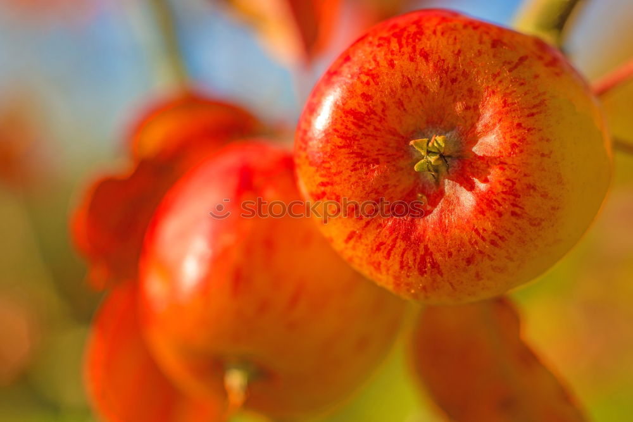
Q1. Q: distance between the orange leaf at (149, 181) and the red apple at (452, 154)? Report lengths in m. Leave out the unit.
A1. 0.092

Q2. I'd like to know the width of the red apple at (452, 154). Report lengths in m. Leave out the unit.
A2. 0.044

